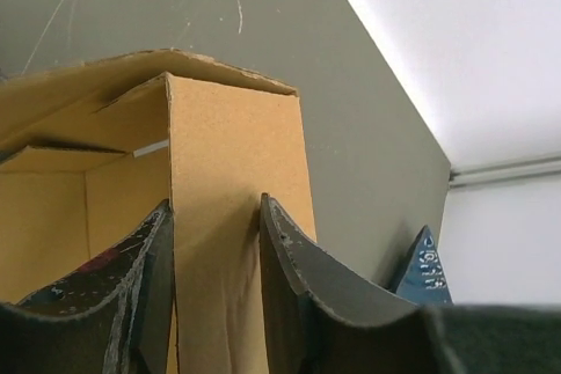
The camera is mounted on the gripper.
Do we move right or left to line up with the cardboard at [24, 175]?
The cardboard at [24, 175]? left.
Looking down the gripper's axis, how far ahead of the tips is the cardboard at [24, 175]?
About 7.9 centimetres along the axis.
